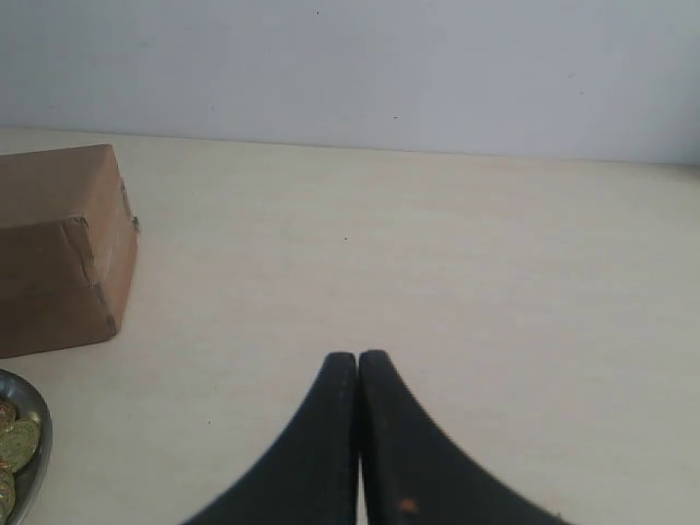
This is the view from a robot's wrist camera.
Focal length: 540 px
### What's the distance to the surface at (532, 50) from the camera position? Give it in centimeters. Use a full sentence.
In this image, the depth of the surface at (532, 50) is roughly 57.9cm.

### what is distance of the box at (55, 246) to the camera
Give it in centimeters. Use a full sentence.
Measured from the camera, the box at (55, 246) is 35.4cm away.

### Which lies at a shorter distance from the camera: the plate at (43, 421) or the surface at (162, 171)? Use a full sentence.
Of the two, the plate at (43, 421) and the surface at (162, 171), the one nearest the camera is the plate at (43, 421).

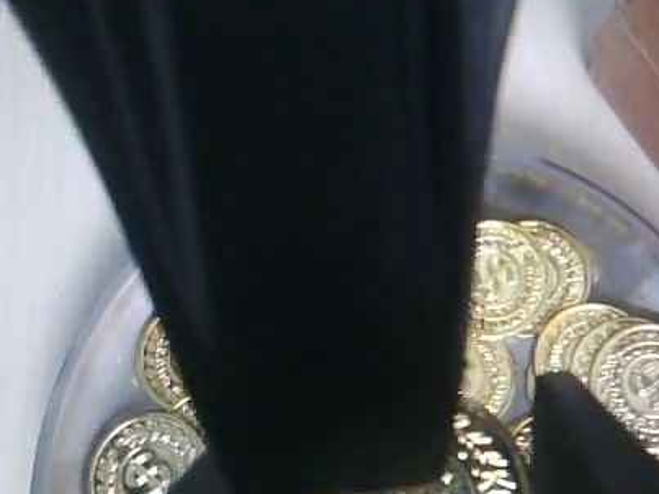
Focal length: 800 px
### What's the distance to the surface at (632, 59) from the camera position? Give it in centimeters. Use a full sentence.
In this image, the depth of the surface at (632, 59) is roughly 21.3cm.

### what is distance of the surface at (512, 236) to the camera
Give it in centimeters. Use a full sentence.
Measured from the camera, the surface at (512, 236) is 23.9cm away.

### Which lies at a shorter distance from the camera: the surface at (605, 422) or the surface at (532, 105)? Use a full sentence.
Of the two, the surface at (605, 422) and the surface at (532, 105), the one nearest the camera is the surface at (605, 422).

